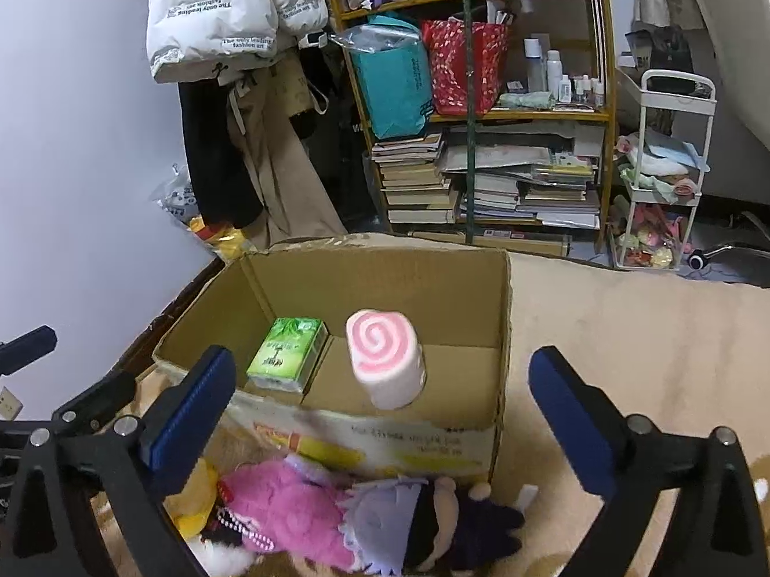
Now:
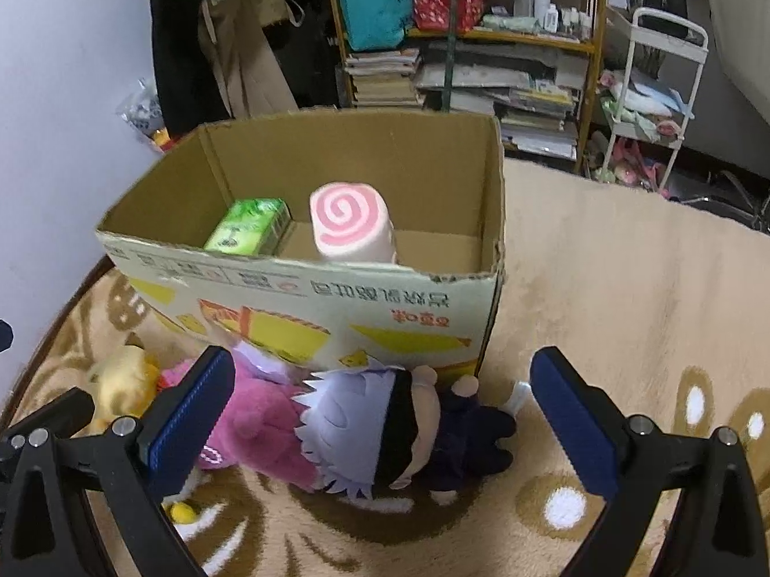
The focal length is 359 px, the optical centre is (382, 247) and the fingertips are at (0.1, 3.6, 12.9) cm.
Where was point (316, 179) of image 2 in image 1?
[350, 303]
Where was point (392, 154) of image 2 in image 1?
[418, 284]
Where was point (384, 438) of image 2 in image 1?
[411, 534]
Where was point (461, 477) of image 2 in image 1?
[476, 560]
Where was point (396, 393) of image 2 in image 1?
[421, 501]
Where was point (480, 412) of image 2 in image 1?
[492, 511]
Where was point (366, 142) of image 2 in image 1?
[394, 273]
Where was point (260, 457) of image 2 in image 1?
[307, 546]
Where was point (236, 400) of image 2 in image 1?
[288, 502]
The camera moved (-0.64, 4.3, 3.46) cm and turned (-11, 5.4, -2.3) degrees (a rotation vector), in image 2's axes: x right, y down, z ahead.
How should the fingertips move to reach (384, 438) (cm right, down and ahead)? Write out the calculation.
Same point in image 1: (411, 534)
Lens distortion: too large to triangulate
Depth ≈ 14.7 cm
Right of the camera ≈ 0.1 cm
Down from the camera ≈ 8.8 cm
From the fingertips = (right, down, depth) - fingertips = (0.1, 8.8, 14.7) - (0.1, 3.6, 12.9) = (0.0, 5.2, 1.8) cm
Would closing now pinch that exact spot? no
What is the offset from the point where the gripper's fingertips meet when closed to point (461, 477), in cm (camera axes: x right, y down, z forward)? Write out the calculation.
Same point in image 1: (476, 560)
Lens distortion: too large to triangulate
Depth ≈ 15.6 cm
Right of the camera ≈ 4.1 cm
Down from the camera ≈ 12.0 cm
From the fingertips = (right, down, depth) - fingertips = (4.1, 12.0, 15.6) - (0.1, 3.6, 12.9) = (4.0, 8.4, 2.7) cm
Would closing now pinch that exact spot? no
